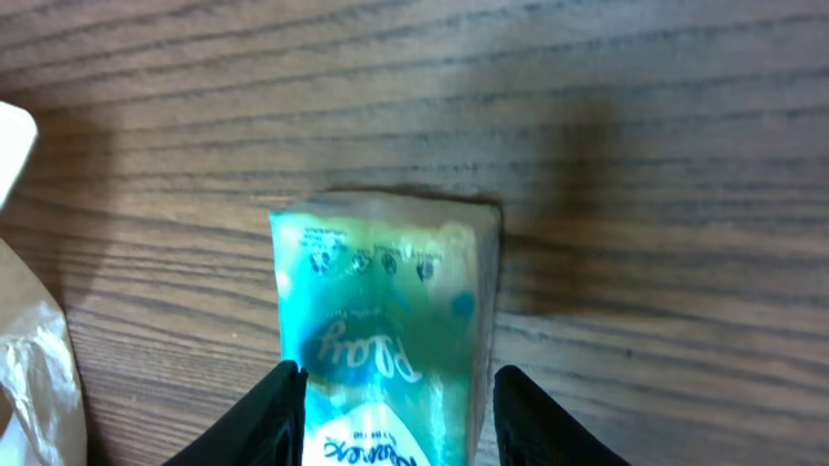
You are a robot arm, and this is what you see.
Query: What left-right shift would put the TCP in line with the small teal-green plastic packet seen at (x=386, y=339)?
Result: 0.5cm to the left
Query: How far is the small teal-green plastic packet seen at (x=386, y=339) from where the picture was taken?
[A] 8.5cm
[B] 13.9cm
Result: [A] 8.5cm
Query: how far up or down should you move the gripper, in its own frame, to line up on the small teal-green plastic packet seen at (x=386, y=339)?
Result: 1.5cm up
